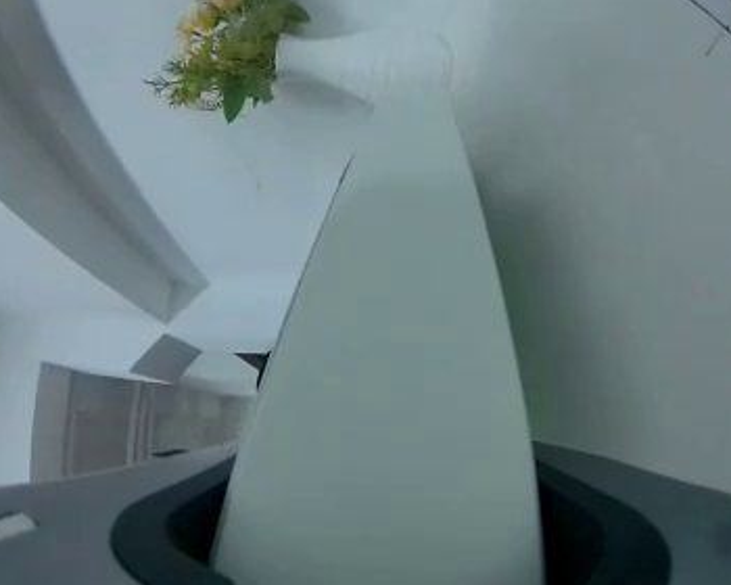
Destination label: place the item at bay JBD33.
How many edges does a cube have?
twelve

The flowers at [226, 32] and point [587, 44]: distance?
About 33.5 cm.

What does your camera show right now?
A long, pale, smooth surface stretches away from the dark gripper parts toward a white vase of yellow flowers and green leaves, in a white room that appears turned on its side.

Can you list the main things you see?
flowers with leaves, white vase, long pale surface, white walls, dark gripper parts

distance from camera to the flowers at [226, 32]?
About 26.2 cm.

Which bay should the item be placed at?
The item should go to bay JBD33.

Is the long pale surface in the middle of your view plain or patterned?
plain, with no clear pattern

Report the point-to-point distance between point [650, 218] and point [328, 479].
About 15.3 cm.

